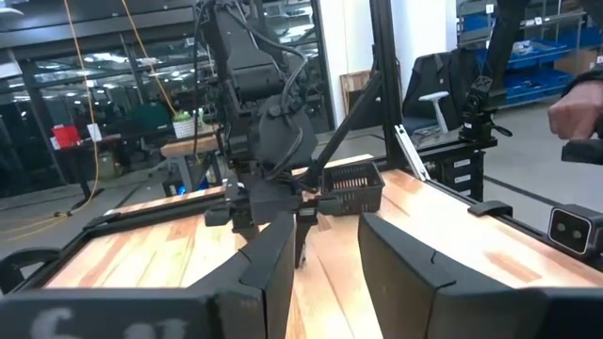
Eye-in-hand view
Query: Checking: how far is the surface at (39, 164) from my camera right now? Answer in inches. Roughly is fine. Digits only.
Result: 158
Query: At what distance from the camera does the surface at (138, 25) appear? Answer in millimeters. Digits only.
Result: 3772
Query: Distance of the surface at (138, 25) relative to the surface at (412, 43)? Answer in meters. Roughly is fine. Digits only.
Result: 3.36
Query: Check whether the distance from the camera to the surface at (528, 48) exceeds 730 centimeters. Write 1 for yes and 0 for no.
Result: 0
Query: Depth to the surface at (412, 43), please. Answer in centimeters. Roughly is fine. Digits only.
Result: 359
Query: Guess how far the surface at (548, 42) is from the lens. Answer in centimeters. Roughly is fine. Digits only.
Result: 448
